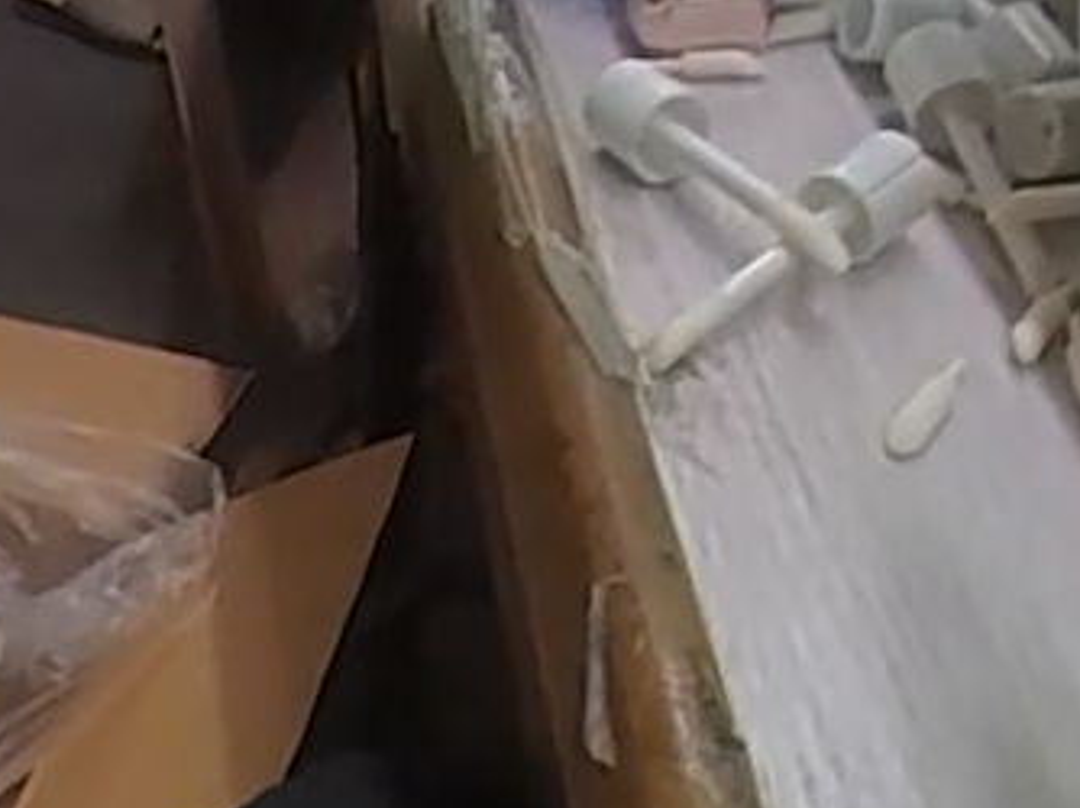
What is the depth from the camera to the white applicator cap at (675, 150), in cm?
37.5
